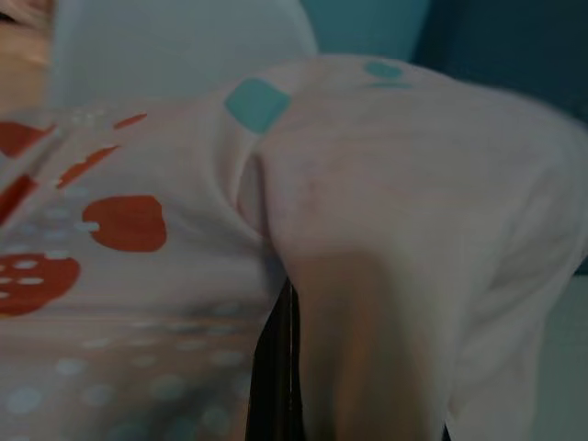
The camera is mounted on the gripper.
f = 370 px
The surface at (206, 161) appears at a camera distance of 4.4 inches.
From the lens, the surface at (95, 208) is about 4.7 inches away.
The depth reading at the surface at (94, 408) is 3.6 inches.
